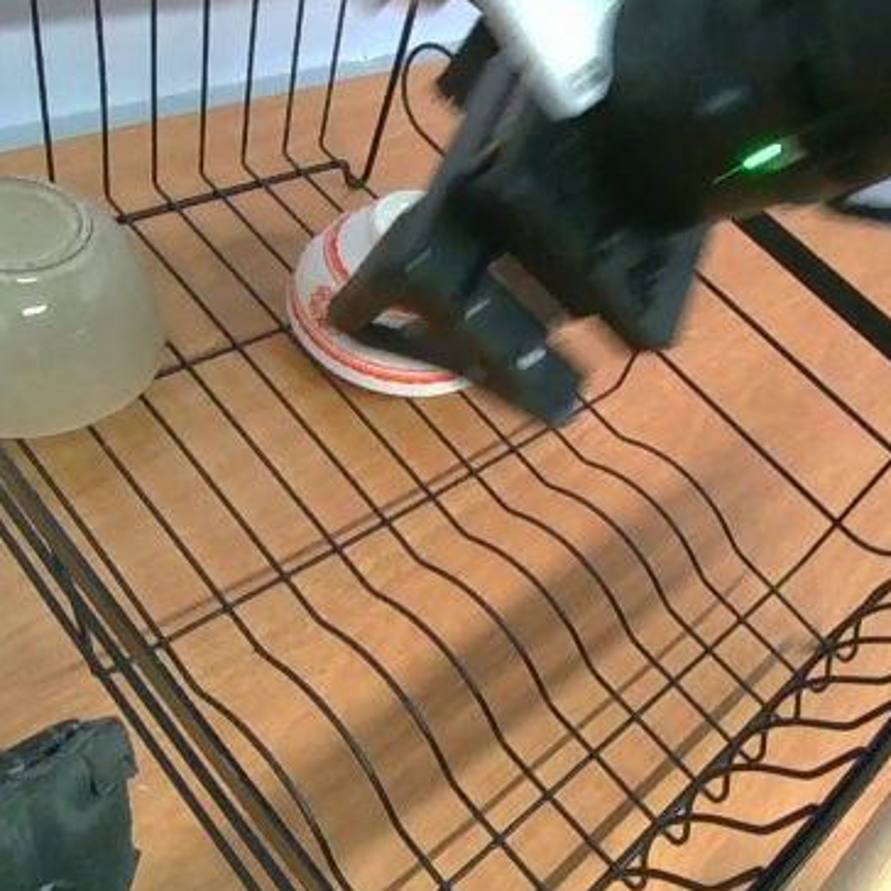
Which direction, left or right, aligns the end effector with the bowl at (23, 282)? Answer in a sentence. Aligning the TCP with the bowl at (23, 282) requires a shift to the left.
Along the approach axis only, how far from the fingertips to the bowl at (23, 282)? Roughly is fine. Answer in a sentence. The gripper's remaining advance to be level with the bowl at (23, 282) is 11 in.
